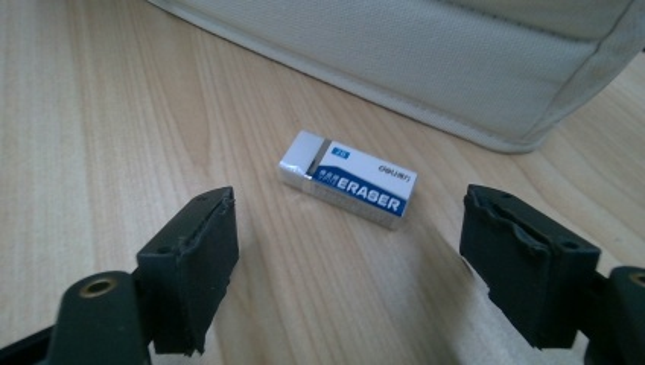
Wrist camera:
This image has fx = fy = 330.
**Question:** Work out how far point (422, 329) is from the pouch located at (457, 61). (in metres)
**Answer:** 0.082

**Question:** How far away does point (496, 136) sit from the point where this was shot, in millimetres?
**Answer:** 117

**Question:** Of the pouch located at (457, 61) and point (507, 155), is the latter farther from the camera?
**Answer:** Yes

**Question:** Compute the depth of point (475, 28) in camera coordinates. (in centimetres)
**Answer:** 9.3

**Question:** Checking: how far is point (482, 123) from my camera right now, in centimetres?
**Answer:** 11.5

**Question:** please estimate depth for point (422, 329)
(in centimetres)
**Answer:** 9.5

